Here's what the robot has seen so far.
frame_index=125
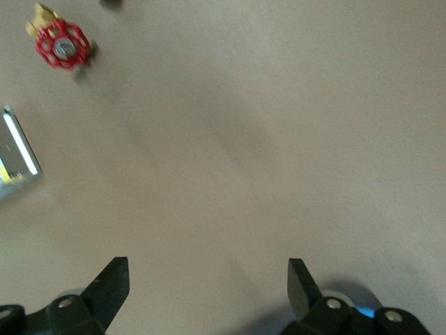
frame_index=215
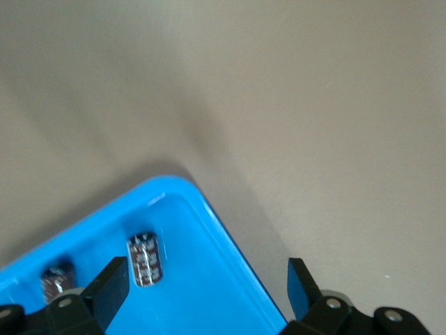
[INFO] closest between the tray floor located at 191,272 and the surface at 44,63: The surface at 44,63.
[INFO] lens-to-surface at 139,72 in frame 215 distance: 25.1 cm.
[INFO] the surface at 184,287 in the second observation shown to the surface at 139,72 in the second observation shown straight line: 22.7 cm.
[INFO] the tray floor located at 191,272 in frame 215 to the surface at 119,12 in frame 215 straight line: 26.3 cm.
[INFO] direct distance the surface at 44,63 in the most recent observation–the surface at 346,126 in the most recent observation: 29.4 cm.
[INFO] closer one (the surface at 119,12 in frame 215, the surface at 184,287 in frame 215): The surface at 119,12 in frame 215.
